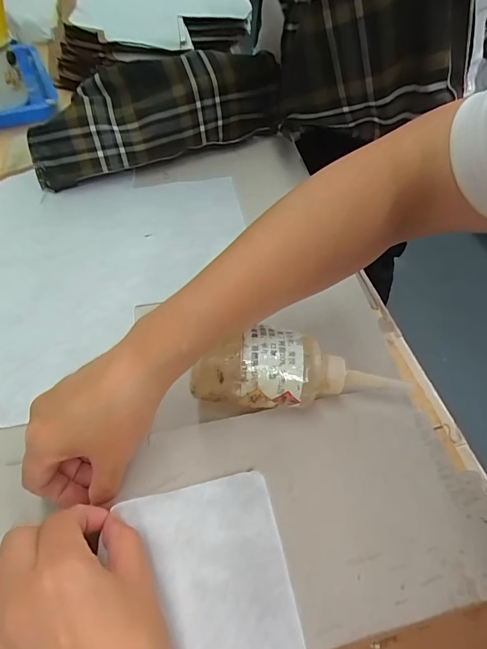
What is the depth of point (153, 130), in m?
0.464
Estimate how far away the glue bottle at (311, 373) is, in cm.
30.0
